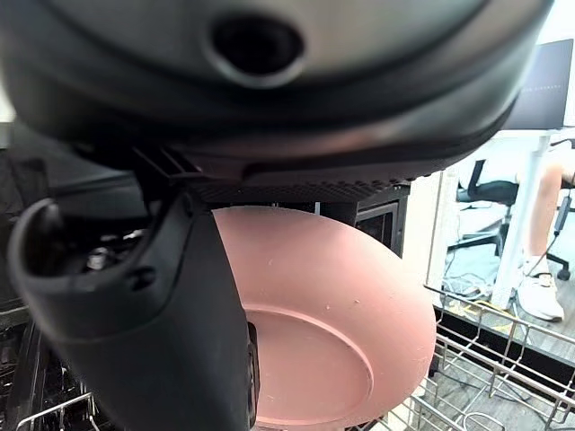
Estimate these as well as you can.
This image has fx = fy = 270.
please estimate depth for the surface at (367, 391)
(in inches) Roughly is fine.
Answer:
About 6 inches.
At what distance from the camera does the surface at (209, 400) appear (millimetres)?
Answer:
The depth is 69 millimetres.
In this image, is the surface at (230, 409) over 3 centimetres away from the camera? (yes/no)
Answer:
yes
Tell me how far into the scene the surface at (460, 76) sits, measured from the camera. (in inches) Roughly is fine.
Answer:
I'd say 2 inches.
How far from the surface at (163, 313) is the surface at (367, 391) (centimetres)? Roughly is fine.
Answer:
It's about 14 centimetres.
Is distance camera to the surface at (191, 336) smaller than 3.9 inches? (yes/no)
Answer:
yes
